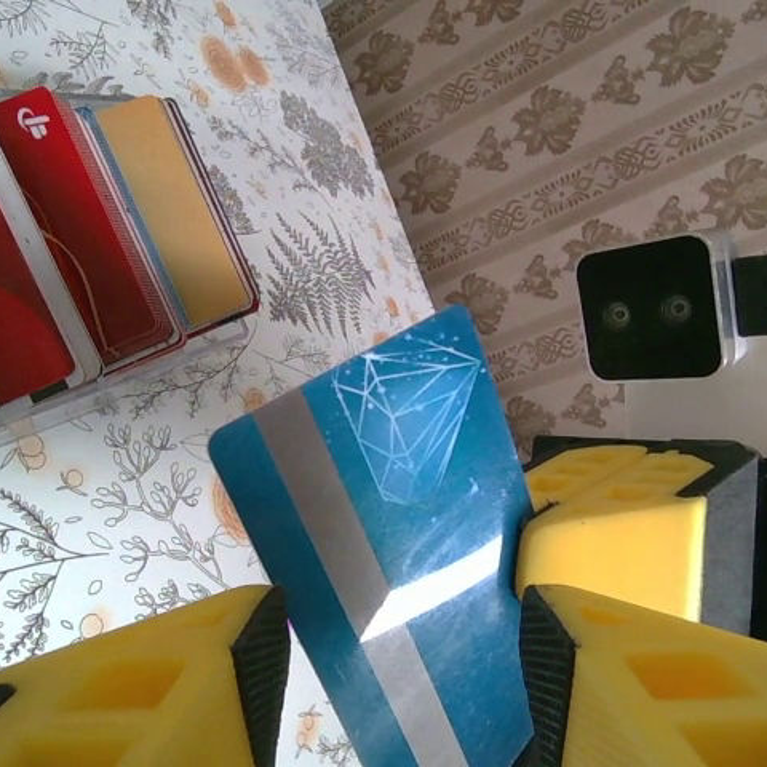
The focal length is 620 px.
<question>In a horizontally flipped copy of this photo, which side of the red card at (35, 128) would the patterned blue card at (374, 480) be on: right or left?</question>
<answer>left</answer>
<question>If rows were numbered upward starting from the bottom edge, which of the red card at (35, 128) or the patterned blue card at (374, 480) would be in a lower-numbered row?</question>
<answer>the patterned blue card</answer>
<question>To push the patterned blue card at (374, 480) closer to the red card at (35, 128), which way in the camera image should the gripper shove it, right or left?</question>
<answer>left</answer>
